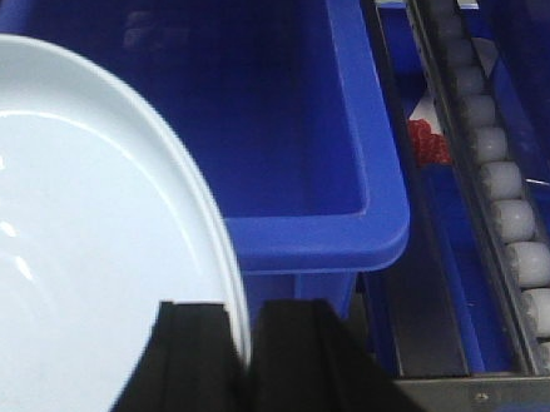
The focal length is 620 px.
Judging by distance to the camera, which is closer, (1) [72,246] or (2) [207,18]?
(1) [72,246]

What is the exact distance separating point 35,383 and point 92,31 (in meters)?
0.491

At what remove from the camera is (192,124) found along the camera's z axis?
1.659ft

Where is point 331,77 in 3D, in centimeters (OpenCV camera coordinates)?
(2.8, -6.4, 30.8)

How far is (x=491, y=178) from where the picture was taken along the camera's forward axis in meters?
0.480

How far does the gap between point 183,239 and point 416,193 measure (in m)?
0.315

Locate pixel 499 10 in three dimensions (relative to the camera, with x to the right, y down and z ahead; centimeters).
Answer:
(19.5, -17.2, 55.0)

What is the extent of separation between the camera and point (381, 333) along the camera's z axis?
0.392 meters

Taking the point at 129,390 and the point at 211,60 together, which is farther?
the point at 211,60

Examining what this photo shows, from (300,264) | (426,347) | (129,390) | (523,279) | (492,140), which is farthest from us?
(492,140)

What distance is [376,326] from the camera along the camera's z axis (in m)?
0.399

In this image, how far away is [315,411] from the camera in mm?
85

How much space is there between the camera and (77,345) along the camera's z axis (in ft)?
0.489

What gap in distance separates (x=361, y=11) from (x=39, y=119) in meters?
0.194

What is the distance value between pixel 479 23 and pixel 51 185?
1.780 feet

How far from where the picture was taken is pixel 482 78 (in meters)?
0.544

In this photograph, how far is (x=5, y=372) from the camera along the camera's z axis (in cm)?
15.3

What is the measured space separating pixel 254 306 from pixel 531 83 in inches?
12.87

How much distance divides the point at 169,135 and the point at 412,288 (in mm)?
287

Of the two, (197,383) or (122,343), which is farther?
(122,343)

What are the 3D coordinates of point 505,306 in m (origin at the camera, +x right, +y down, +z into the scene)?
(0.154, 0.067, 0.432)

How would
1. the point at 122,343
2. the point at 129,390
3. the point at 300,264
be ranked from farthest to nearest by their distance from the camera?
the point at 300,264 → the point at 122,343 → the point at 129,390

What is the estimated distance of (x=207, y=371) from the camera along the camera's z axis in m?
0.091
